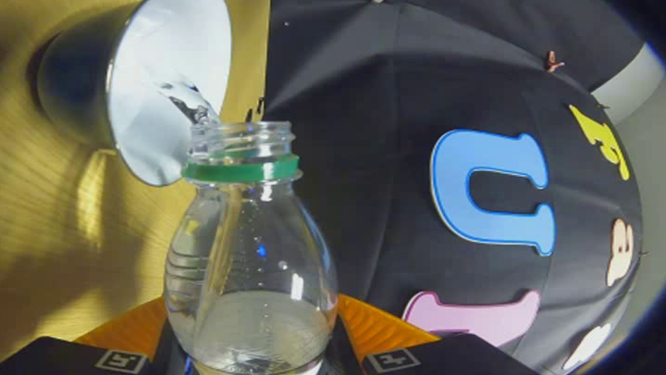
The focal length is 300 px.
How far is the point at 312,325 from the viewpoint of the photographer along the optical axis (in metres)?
0.094

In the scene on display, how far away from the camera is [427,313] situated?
1.426 ft

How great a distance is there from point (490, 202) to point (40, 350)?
2.086 ft

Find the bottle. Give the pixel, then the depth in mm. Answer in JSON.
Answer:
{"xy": [250, 279], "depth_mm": 85}

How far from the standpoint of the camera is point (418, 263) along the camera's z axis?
1.580 feet

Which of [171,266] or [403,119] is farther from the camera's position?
[403,119]

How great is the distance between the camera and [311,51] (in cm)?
59.4

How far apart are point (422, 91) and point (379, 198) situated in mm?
316

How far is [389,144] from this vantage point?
647 millimetres

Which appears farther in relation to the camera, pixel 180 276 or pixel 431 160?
pixel 431 160

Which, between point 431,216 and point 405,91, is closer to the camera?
point 431,216

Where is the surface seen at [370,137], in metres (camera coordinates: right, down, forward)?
(0.086, -0.123, 0.660)

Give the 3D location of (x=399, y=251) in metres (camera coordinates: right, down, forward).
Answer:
(0.116, 0.117, 0.498)

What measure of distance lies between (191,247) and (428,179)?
1.800ft

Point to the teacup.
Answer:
(160, 80)

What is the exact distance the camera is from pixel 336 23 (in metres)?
0.578

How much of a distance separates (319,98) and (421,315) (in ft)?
1.683

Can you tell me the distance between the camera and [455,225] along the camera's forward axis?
0.512 meters

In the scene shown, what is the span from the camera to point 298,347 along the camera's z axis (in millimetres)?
91
